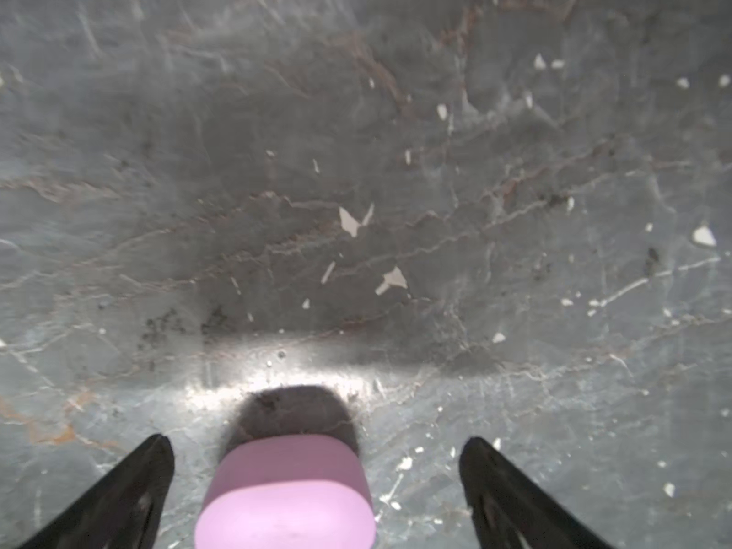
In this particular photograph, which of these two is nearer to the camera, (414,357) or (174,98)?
(174,98)

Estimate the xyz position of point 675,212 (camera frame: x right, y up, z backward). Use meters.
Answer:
(0.105, 0.020, -0.124)

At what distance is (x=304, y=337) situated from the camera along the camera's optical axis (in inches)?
4.28

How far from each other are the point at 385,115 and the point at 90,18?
3.45 inches

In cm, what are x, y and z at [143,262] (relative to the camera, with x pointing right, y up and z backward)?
(-7.4, 0.4, -9.2)

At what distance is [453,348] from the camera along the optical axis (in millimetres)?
121

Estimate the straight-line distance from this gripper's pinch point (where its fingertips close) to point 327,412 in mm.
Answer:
25

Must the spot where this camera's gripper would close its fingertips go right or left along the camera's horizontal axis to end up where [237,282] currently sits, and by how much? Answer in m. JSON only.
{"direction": "left", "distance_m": 0.028}

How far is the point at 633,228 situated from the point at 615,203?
0.01m

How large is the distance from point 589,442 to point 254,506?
0.14m

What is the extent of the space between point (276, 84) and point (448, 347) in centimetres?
10.2

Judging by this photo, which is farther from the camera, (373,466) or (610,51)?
(373,466)

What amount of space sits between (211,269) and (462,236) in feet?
0.28

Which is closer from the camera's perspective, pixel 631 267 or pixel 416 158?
pixel 416 158

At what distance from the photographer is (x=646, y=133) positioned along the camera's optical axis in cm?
11.5

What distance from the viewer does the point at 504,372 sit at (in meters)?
0.13

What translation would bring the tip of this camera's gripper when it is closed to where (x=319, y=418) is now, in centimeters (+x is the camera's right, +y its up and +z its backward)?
(-0.3, -0.2, -2.5)

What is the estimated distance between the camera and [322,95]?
0.302 ft

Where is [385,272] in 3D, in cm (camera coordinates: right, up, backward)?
(0.6, 0.0, -10.9)

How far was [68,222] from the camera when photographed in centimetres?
8.5

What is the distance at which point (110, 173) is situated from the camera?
0.08 meters

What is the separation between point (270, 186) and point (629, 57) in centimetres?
11.7

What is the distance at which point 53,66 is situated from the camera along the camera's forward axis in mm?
75

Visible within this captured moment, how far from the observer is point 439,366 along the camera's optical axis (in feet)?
0.40

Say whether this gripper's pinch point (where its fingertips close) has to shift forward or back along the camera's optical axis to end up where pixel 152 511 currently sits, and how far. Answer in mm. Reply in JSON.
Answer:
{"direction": "back", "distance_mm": 18}
